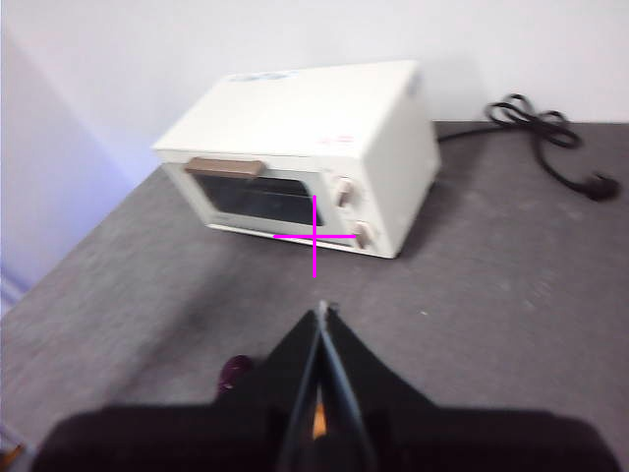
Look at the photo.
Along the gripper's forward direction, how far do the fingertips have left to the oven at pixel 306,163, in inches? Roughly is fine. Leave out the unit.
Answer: 16
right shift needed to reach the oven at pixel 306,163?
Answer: No.
